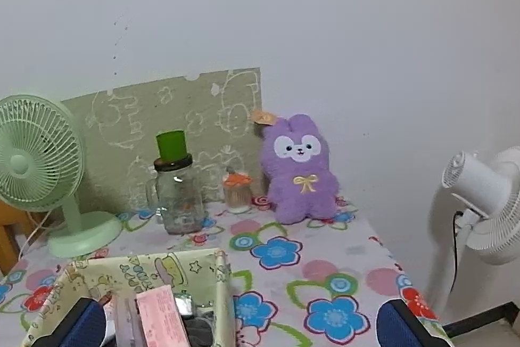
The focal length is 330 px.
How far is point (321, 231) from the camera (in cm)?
55.7
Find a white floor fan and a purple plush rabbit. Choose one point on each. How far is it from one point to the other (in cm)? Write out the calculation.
White floor fan: at (507, 195), depth ≈ 54.1 cm
Purple plush rabbit: at (294, 156), depth ≈ 59.4 cm
Offset across the image ≈ 48.9 cm
Depth offset = 59.4 − 54.1 = 5.3 cm
Total distance = √(offset across the image² + depth offset²) = √(48.9² + 5.3²) = 49.2 cm
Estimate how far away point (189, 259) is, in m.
0.362
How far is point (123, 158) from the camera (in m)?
0.686
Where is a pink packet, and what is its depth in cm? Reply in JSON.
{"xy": [164, 330], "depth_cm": 28.7}
